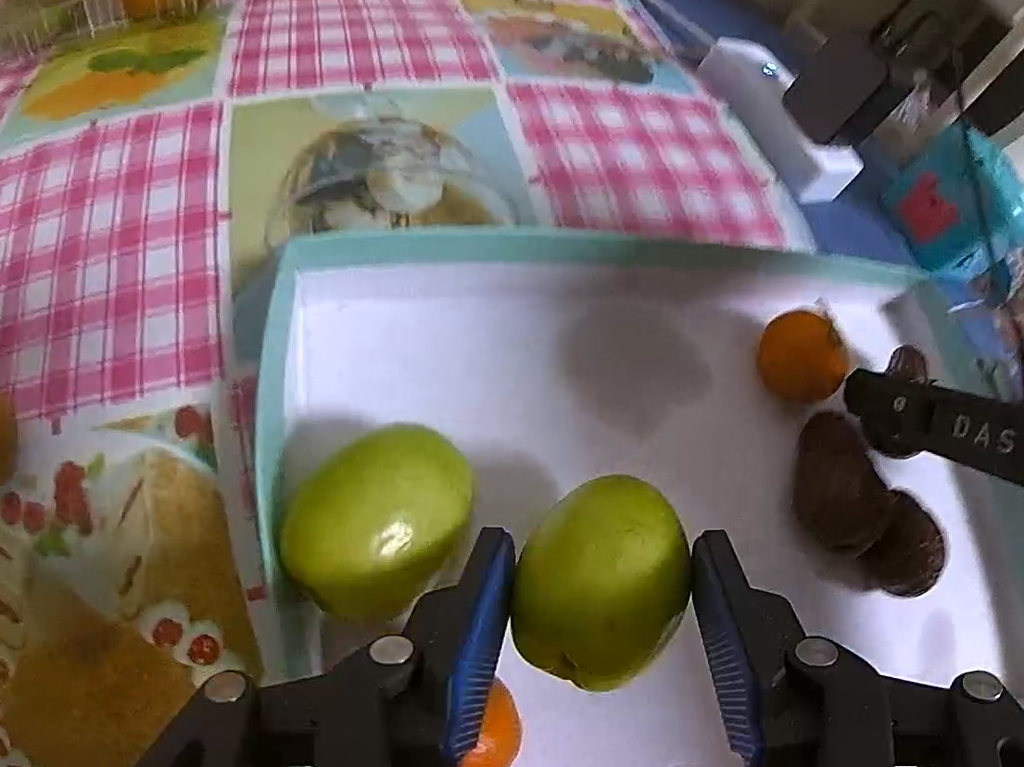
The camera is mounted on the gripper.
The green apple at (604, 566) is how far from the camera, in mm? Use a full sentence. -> The depth of the green apple at (604, 566) is 100 millimetres.
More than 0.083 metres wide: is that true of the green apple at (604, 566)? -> no
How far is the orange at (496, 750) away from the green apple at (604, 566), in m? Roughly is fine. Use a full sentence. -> Measured point to point, the orange at (496, 750) and the green apple at (604, 566) are 0.05 metres apart.
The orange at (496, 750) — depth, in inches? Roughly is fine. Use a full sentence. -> The distance from the camera to the orange at (496, 750) is 4 inches.
